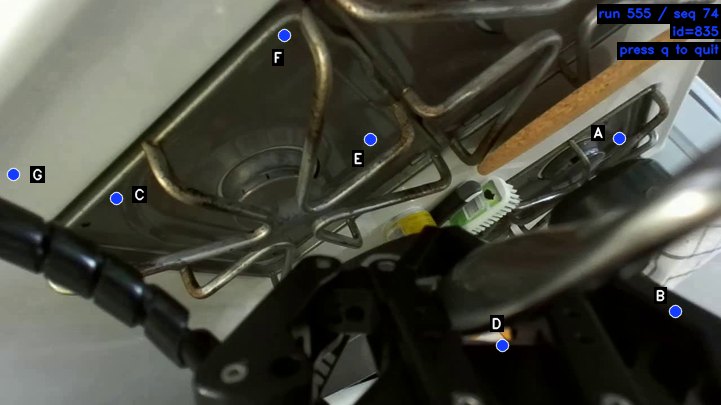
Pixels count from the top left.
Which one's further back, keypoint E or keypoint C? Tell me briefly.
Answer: Keypoint E is farther.
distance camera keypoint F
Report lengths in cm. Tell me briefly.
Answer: Its depth is about 20.4 cm.
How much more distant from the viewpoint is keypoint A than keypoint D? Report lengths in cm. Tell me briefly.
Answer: That's about 44.1 cm.
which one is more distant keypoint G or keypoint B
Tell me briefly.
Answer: It would be keypoint G.
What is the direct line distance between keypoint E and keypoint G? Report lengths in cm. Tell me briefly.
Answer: Roughly 20.3 cm.
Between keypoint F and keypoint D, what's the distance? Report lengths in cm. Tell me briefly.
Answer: Roughly 17.4 cm.
